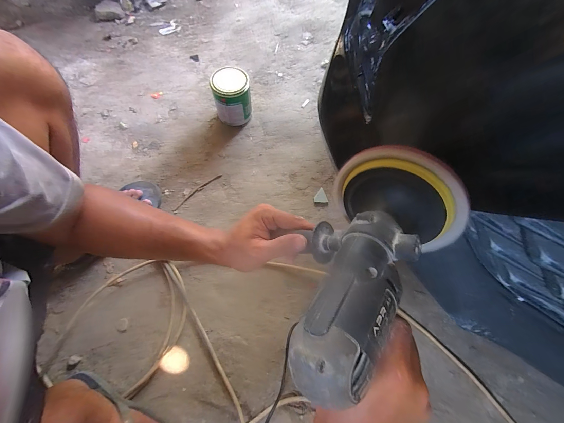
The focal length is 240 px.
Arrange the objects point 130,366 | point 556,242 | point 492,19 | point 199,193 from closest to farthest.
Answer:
point 556,242
point 492,19
point 130,366
point 199,193

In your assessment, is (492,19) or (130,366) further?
(130,366)

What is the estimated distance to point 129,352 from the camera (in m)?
0.53

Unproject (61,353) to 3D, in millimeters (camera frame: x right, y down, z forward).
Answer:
(-482, 310, 531)

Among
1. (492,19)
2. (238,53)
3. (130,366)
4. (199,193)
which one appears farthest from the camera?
(238,53)

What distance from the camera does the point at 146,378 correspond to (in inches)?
20.03

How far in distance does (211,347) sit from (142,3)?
50.15 inches

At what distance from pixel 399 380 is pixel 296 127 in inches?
27.06

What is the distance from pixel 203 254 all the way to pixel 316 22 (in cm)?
103.0

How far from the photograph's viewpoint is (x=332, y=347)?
16.9cm

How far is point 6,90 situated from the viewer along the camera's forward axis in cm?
28.0

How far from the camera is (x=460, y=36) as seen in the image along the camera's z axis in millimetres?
431

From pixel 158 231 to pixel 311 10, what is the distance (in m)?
1.06

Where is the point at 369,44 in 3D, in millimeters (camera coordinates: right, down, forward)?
(115, -217, 316)

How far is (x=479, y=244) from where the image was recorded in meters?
0.32

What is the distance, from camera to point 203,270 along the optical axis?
23.91 inches

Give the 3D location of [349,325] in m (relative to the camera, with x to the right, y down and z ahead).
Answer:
(0.050, 0.084, 0.179)

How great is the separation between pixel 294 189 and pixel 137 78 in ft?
2.17

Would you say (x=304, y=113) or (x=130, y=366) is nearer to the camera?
(x=130, y=366)

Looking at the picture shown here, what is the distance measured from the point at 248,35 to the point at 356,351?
105.4 centimetres

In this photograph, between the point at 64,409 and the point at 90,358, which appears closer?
the point at 64,409

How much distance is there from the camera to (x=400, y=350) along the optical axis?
210 mm

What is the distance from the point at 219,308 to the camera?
1.883ft
